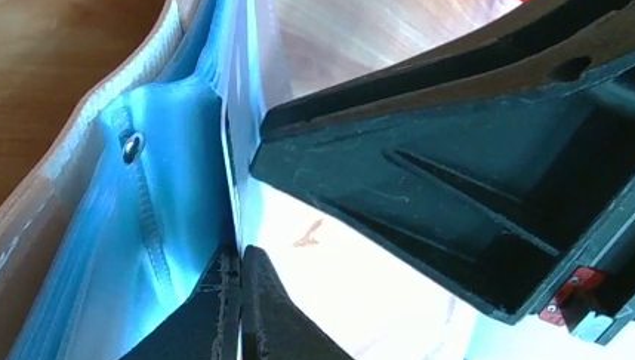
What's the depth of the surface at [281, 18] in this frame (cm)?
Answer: Approximately 19.2 cm
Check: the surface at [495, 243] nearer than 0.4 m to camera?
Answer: Yes
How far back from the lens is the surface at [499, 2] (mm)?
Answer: Approximately 427 mm
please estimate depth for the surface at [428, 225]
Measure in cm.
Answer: Approximately 17.6 cm
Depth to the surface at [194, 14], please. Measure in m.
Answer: Approximately 0.133 m
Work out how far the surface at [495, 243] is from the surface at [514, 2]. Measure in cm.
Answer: Approximately 32.7 cm
